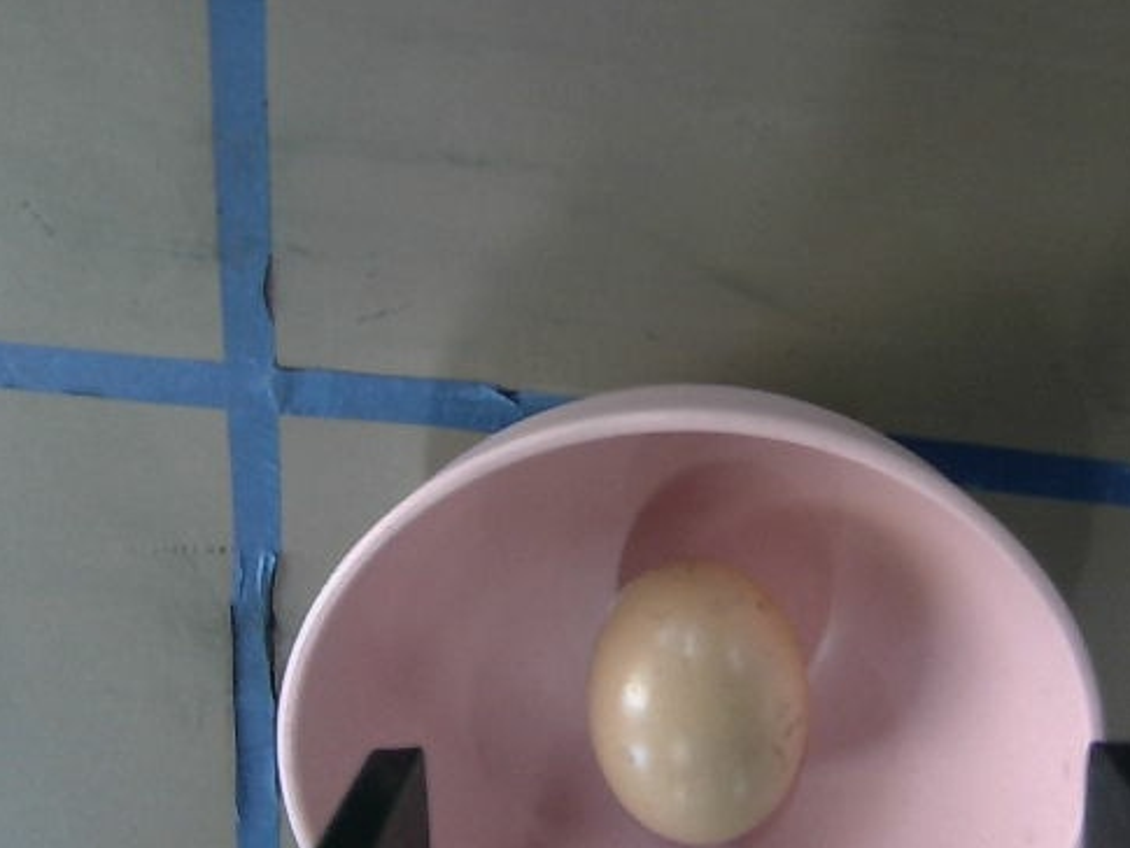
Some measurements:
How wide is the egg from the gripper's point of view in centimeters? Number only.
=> 4.1
